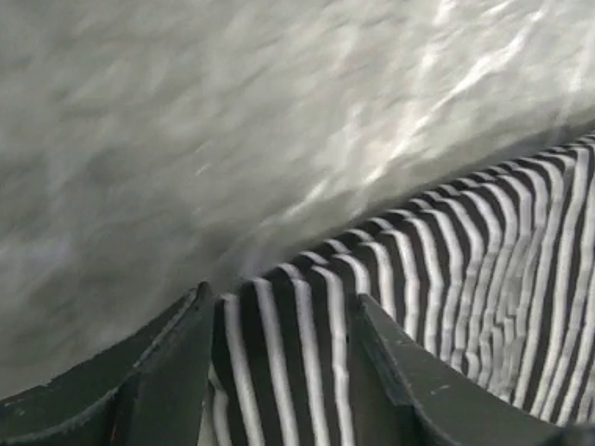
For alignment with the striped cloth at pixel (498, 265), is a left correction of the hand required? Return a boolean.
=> False
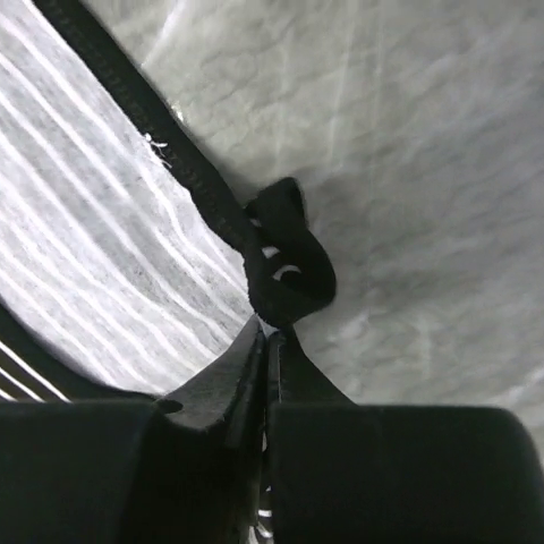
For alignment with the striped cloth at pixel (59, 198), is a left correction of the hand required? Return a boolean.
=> True
